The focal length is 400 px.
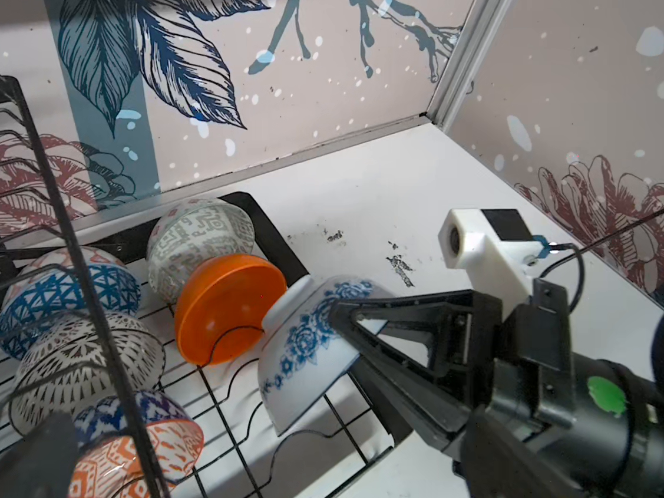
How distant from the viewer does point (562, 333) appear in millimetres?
195

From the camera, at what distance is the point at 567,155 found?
2.283ft

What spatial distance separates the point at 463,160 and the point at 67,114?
0.615 meters

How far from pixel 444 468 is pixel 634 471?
23.3cm

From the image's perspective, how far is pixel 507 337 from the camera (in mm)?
202

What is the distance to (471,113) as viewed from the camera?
79.6 cm

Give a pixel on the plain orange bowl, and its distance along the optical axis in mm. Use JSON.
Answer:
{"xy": [228, 307], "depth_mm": 383}

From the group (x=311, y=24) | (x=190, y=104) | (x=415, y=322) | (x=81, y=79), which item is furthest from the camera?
(x=311, y=24)

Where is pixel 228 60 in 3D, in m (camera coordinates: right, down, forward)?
(-0.135, -0.230, 0.480)

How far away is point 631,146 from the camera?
24.70 inches

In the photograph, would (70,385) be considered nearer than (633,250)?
Yes

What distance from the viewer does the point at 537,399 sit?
0.178 meters

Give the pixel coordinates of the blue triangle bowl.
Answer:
(69, 297)

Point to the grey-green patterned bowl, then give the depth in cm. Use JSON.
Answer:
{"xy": [198, 243], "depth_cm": 43.8}

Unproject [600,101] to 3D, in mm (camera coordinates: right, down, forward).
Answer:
(379, -205, 630)

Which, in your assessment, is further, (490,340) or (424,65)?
(424,65)

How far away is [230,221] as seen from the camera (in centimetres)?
43.1

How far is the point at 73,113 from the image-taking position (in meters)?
0.397

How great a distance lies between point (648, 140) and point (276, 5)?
532mm

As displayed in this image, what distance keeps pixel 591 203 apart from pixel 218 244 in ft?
1.938

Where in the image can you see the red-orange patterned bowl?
(125, 464)
